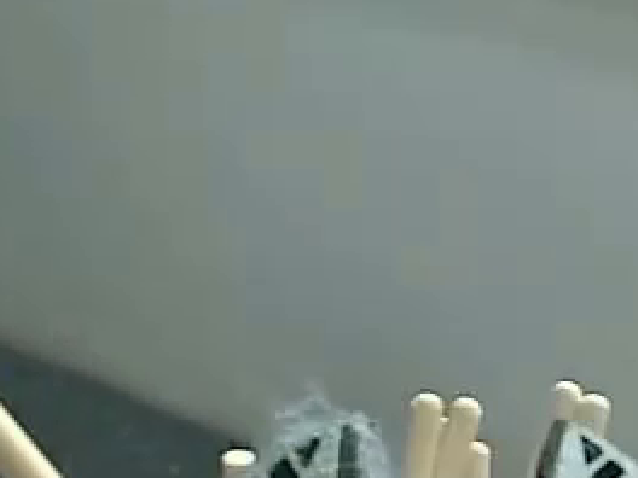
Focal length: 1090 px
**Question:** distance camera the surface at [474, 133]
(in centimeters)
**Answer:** 39.6 cm from the camera.

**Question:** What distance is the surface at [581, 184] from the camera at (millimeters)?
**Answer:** It's roughly 383 mm from the lens.

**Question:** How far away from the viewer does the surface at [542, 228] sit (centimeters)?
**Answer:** Approximately 39.6 cm.

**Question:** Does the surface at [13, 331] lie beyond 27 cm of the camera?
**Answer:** Yes

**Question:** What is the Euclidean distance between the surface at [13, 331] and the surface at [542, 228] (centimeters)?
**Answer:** The distance is about 27.1 cm.

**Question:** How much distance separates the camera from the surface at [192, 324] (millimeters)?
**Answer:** Its depth is about 488 mm.

